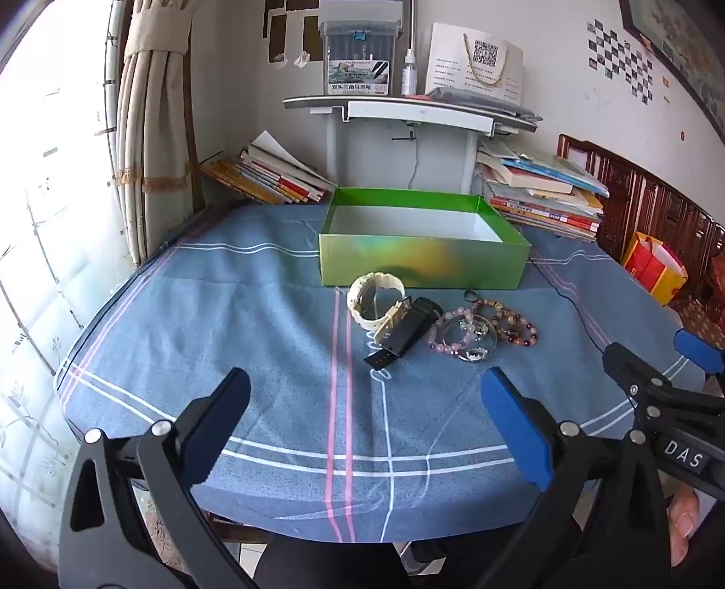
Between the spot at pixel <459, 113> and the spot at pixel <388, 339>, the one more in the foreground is the spot at pixel <388, 339>.
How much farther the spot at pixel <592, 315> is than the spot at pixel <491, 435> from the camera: 12.0 centimetres.
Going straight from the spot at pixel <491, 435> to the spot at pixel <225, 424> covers 20.8 centimetres.
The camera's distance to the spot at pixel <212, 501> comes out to 14.9 centimetres.
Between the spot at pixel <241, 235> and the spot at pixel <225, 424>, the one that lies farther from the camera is the spot at pixel <241, 235>.
